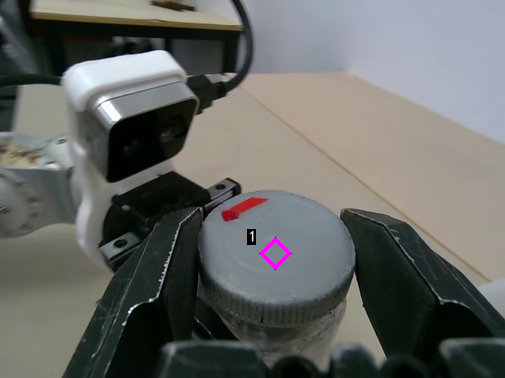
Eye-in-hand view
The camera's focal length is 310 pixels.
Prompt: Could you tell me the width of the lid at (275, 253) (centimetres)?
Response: about 4.3 centimetres

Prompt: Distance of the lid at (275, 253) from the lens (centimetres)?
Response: about 8.5 centimetres

